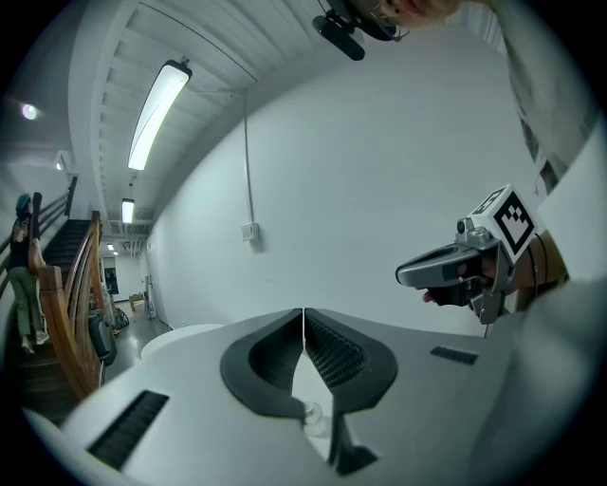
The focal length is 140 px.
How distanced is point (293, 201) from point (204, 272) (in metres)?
0.99

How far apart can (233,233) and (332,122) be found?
0.80 m

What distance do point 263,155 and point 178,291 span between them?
1.94 m

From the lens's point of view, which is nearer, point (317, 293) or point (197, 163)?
point (317, 293)

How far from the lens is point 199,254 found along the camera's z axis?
106.8 cm

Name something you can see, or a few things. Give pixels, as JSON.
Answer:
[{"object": "container", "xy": [311, 415]}]

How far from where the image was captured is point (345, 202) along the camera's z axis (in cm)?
52.3

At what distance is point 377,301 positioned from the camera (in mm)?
474

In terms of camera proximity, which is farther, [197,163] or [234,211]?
[197,163]

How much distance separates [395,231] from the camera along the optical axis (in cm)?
44.3

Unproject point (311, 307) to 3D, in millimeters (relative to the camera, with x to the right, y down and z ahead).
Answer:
(34, 287, 596)

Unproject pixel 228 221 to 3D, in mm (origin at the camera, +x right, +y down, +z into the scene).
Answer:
(-489, -131, 857)

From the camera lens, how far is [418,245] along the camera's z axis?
0.41m

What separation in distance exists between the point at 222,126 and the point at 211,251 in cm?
107.9

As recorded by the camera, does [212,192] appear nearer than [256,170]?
No

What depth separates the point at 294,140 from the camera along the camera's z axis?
62.2cm

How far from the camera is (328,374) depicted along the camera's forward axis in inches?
2.76

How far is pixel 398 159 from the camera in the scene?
0.42 meters
